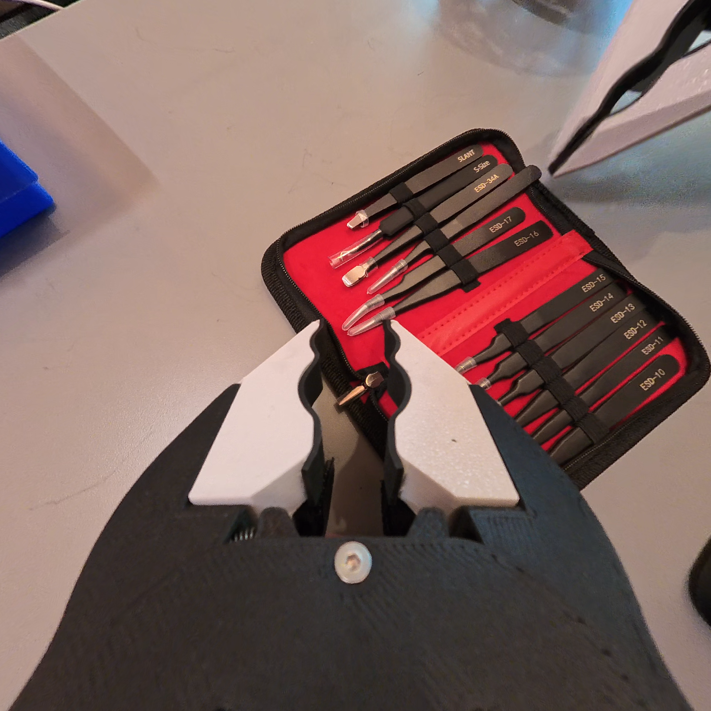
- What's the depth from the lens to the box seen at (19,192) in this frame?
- About 15.0 cm from the camera.
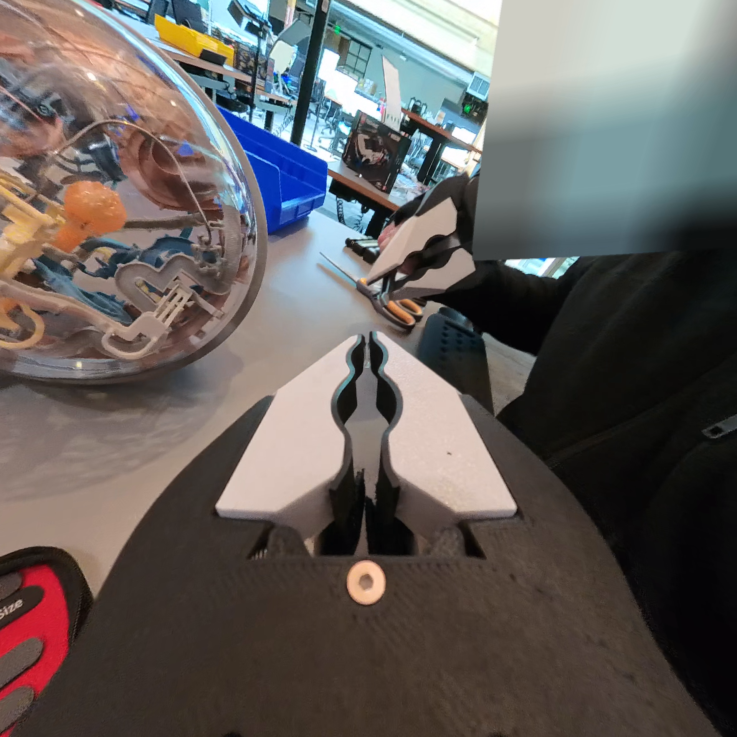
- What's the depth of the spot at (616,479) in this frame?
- About 18.4 cm from the camera.
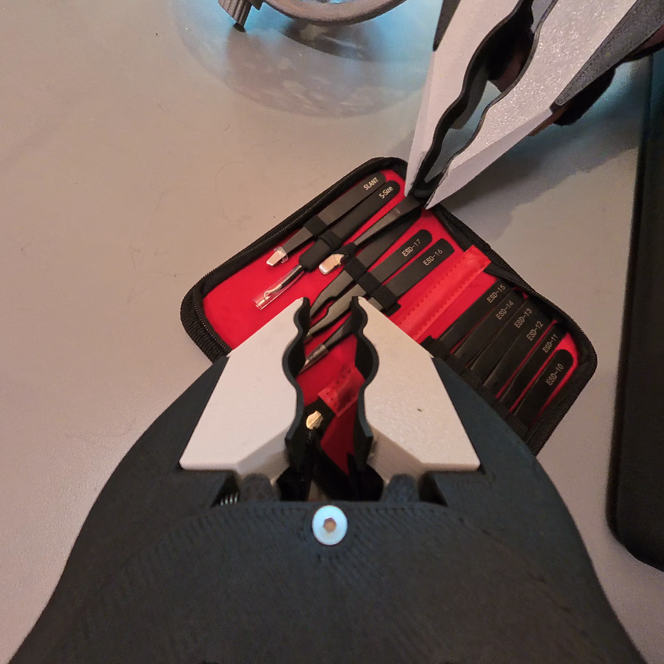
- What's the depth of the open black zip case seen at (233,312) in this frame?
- About 14.7 cm from the camera.
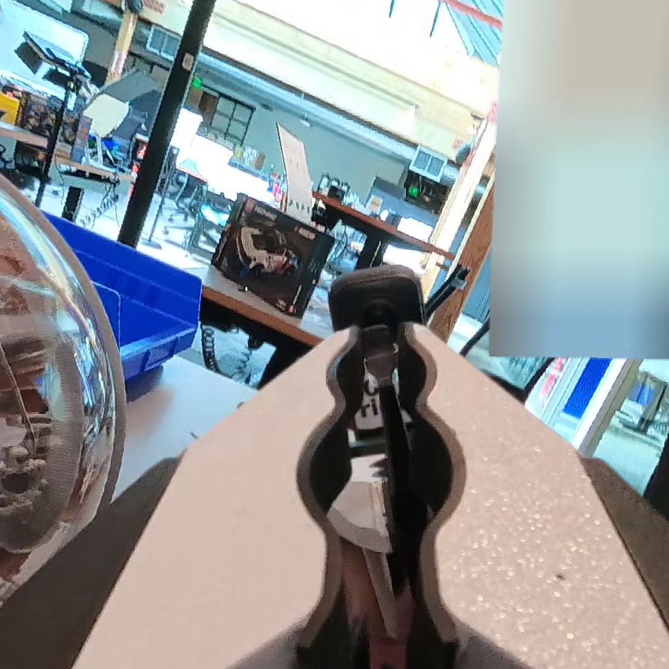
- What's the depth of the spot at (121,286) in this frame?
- About 72.4 cm from the camera.
